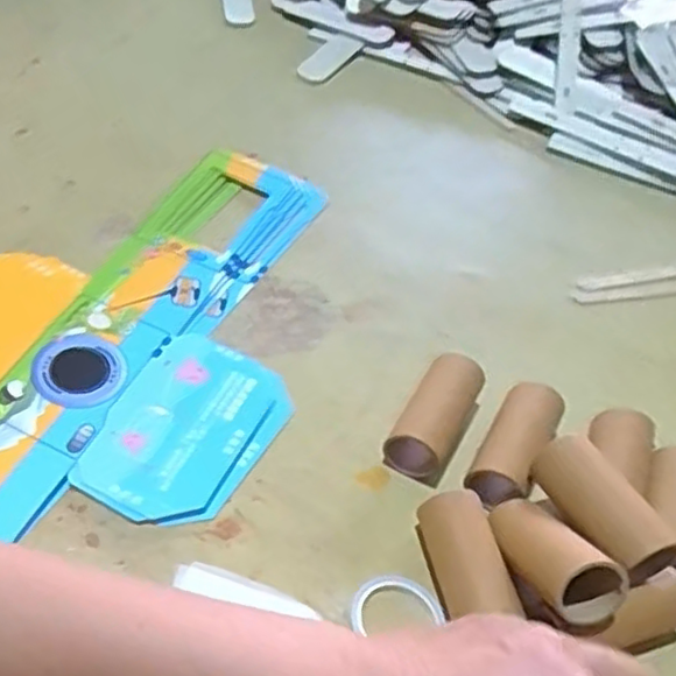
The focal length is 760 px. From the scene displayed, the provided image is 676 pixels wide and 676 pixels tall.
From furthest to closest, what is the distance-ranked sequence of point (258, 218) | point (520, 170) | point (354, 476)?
point (520, 170) → point (258, 218) → point (354, 476)

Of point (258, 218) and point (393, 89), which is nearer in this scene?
point (258, 218)

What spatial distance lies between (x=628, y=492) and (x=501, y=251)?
231 mm

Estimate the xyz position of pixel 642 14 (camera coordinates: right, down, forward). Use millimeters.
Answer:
(230, -246, 753)

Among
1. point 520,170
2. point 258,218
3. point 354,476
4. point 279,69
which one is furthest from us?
point 279,69

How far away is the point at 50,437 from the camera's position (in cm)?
39.9

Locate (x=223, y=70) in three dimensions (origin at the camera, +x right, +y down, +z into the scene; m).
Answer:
(-0.106, -0.221, 0.706)

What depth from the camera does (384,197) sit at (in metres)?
0.62

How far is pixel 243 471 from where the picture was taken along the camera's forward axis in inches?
16.48

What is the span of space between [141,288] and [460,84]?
365 millimetres

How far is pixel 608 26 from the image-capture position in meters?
0.76

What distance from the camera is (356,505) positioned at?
424 millimetres

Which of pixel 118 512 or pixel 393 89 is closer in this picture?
pixel 118 512

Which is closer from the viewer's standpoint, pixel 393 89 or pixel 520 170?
pixel 520 170

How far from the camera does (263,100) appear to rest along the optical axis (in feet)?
2.28

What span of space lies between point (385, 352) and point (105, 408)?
18.3 centimetres

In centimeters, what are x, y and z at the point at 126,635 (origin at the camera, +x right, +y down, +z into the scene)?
(-7.6, 10.7, 25.1)

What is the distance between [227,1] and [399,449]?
1.677 ft

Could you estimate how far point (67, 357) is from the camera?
45.1cm

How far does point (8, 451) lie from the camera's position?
1.270 ft

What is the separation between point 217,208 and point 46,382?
0.688 ft

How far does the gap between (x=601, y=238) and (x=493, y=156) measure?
109 millimetres

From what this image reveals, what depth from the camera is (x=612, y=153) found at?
2.270 feet
